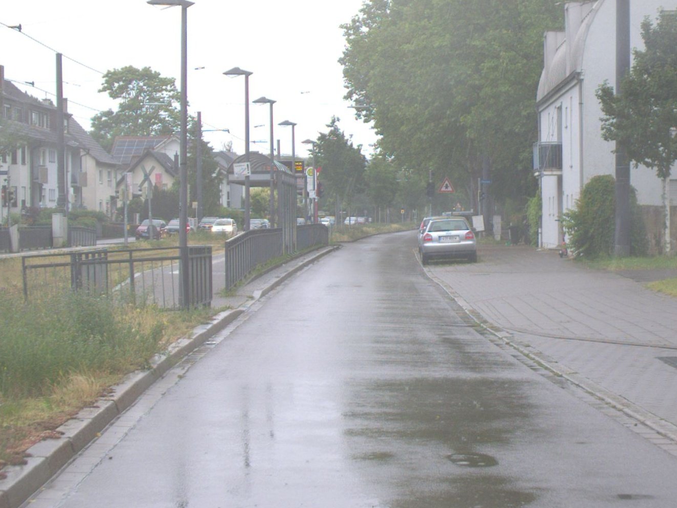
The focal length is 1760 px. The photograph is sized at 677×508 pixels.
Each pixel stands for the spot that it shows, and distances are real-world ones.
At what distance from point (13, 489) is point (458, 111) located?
6751 cm

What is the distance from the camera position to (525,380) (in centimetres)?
1643

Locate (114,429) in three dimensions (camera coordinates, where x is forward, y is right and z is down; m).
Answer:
(12.10, -1.54, 1.20)

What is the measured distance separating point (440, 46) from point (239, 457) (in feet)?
214

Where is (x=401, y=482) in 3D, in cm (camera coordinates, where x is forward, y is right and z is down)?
(982, 35, 126)

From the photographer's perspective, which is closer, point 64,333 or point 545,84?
point 64,333

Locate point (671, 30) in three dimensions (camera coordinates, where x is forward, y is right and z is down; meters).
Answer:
(45.92, 8.73, -5.84)

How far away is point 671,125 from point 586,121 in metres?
13.0

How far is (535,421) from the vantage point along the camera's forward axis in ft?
41.7

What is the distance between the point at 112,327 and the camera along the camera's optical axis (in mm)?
15566

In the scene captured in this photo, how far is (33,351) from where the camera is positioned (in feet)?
43.6

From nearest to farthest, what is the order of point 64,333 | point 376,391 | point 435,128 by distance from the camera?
point 64,333 → point 376,391 → point 435,128

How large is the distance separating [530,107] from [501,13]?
4.78 m

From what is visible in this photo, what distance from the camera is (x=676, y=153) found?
45.4 metres

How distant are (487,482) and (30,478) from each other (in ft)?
8.36

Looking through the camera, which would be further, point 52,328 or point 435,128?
point 435,128

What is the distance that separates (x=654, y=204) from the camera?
162 feet

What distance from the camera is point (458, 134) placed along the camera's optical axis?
255 ft

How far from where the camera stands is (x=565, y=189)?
217 ft

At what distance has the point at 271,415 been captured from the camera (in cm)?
1318

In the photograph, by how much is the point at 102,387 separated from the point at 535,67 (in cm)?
6193

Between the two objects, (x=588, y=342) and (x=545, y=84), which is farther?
(x=545, y=84)

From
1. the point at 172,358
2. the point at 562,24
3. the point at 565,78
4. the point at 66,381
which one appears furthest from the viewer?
the point at 562,24
